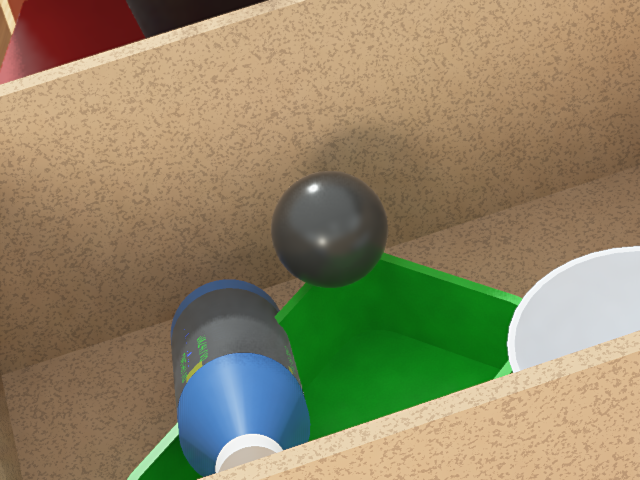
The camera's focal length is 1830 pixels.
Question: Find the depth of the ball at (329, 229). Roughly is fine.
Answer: 86cm

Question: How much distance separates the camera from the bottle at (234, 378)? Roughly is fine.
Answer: 79cm

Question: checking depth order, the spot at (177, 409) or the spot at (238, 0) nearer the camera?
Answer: the spot at (177, 409)

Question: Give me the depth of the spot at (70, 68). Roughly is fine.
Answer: 88cm

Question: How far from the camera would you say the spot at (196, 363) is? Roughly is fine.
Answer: 82cm

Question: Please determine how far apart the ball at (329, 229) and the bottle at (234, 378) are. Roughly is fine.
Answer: 10cm

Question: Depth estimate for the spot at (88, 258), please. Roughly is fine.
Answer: 94cm

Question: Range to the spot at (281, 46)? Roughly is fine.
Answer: 90cm

